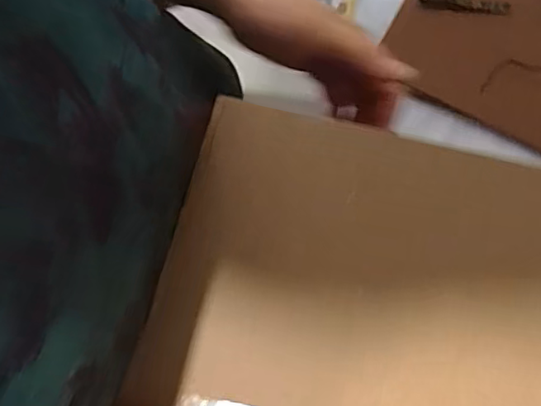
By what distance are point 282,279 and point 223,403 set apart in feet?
0.220

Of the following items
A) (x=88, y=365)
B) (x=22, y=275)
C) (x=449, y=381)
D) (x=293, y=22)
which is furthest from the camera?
(x=293, y=22)

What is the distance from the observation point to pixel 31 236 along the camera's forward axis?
0.220 metres

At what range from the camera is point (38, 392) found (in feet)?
0.760

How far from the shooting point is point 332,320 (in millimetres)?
309

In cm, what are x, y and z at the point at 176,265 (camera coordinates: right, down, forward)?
(-4.7, 3.2, 32.8)

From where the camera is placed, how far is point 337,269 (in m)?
0.312

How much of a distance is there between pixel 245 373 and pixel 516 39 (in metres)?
0.518

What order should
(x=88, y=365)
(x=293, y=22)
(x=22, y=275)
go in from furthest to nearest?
(x=293, y=22) > (x=88, y=365) > (x=22, y=275)

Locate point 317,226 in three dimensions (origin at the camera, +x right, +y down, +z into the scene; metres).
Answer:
(0.029, 0.012, 0.317)

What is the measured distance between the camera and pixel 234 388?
31.2 cm

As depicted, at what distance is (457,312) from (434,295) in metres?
0.014

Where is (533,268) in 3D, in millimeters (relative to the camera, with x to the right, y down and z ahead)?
(139, 35, 281)

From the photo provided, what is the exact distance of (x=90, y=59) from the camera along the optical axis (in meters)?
0.230

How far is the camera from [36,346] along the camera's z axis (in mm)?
228

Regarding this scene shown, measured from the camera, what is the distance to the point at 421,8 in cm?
65.1

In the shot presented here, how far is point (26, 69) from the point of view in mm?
214

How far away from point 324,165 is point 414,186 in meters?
0.052

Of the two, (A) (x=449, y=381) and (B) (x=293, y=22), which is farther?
(B) (x=293, y=22)

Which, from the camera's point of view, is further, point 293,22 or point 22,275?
point 293,22

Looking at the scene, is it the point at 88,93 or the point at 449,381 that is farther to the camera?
the point at 449,381

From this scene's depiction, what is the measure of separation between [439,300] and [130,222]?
0.158 m

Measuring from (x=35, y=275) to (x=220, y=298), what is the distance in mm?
116
